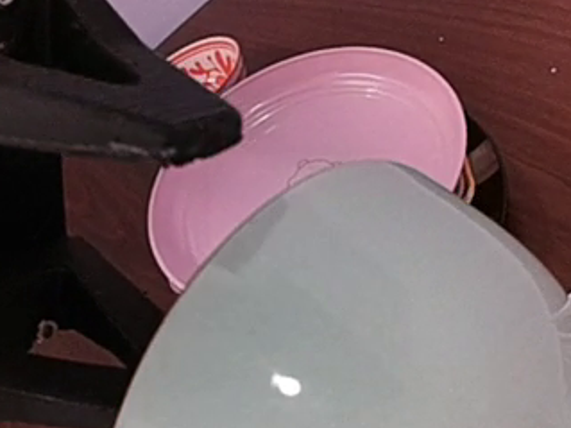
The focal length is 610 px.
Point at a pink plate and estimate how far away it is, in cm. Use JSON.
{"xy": [319, 110], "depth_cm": 38.8}
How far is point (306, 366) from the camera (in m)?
0.08
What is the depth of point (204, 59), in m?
0.51
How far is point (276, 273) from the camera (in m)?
0.08
